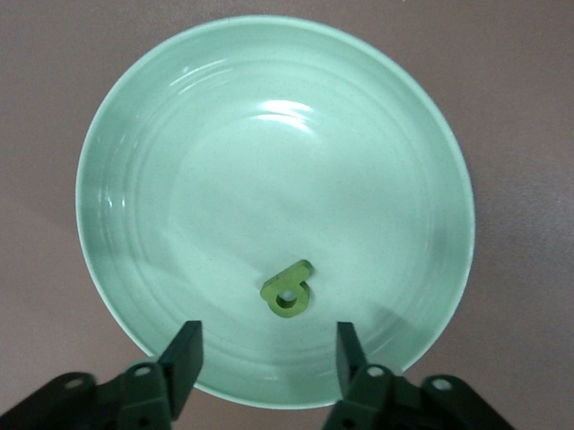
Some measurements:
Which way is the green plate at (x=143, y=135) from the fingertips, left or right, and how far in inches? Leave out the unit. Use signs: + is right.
-2.6
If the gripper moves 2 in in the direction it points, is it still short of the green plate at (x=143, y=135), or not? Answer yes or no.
no
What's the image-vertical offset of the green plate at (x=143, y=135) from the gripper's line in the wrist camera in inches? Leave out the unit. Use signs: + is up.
4.1
